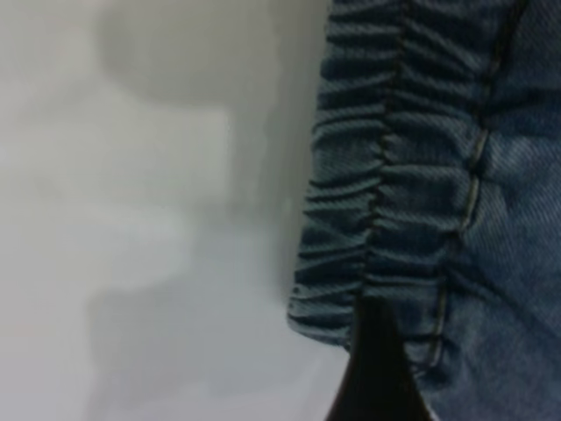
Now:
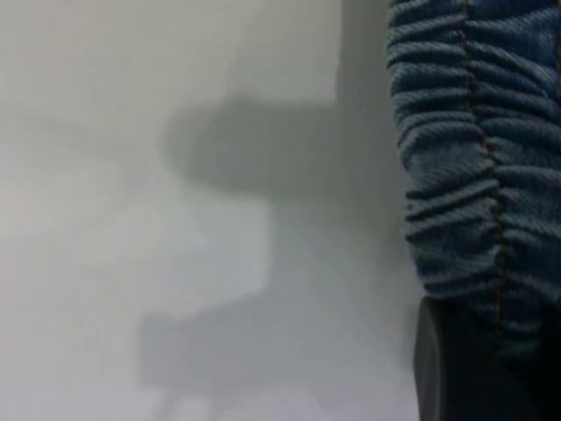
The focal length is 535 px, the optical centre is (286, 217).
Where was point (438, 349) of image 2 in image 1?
on the gripper
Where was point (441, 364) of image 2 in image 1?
on the gripper
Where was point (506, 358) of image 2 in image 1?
on the gripper
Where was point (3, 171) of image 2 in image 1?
out of view
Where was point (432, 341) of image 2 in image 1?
on the gripper
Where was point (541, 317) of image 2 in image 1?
on the gripper
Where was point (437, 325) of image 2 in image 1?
on the gripper
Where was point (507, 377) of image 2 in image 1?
on the gripper
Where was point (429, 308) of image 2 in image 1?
on the gripper
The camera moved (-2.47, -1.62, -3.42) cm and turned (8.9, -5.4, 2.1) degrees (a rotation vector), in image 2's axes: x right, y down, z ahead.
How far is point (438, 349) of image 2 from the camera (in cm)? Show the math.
Match in image 1: it moves with the camera, so can't triangulate
Estimated depth ~ 10.3 cm
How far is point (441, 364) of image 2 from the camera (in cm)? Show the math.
Match in image 1: it moves with the camera, so can't triangulate
Estimated depth ~ 9.7 cm
